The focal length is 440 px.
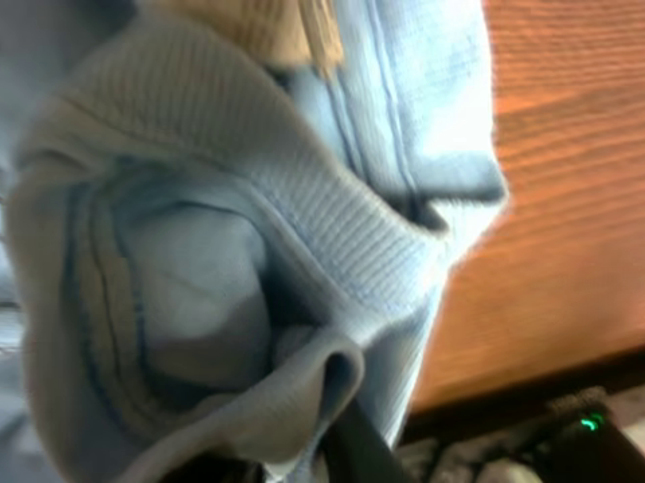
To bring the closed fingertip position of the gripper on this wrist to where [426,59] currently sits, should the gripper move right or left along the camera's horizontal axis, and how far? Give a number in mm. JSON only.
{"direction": "right", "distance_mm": 38}

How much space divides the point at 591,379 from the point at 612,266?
0.385 ft

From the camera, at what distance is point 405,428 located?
0.267 meters

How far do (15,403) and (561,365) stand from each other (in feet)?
1.032

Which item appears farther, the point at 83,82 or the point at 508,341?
the point at 508,341

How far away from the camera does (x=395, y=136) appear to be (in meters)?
0.139

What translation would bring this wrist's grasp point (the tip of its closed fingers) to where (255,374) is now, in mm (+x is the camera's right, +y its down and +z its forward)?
(-10, 0, 18)

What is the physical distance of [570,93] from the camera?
168mm

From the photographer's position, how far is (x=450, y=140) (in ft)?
0.477

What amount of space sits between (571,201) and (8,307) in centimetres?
23.1

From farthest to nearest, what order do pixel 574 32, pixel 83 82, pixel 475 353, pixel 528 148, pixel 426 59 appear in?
1. pixel 475 353
2. pixel 528 148
3. pixel 574 32
4. pixel 426 59
5. pixel 83 82

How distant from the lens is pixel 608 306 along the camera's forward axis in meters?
0.286

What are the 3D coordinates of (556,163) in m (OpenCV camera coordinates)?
(0.097, -0.033, 0.188)

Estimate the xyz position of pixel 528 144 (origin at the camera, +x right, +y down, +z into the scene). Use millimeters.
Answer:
(80, -38, 176)

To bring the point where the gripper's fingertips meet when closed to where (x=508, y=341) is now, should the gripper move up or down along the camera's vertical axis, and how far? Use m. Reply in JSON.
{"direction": "down", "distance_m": 0.025}

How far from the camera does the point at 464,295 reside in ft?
0.734

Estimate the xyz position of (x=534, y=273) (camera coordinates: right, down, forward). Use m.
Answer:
(0.109, 0.016, 0.233)

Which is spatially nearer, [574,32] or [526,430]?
[574,32]

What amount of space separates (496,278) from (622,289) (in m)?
0.112

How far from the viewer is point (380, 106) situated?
132 mm

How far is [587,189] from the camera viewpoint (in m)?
0.206

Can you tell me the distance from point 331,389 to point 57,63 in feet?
0.324

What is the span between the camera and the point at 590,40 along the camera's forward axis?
0.156m

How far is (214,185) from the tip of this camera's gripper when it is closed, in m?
0.056

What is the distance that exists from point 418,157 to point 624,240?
166mm

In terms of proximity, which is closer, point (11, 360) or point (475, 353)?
point (11, 360)

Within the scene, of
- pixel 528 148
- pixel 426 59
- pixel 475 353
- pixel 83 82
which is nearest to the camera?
pixel 83 82
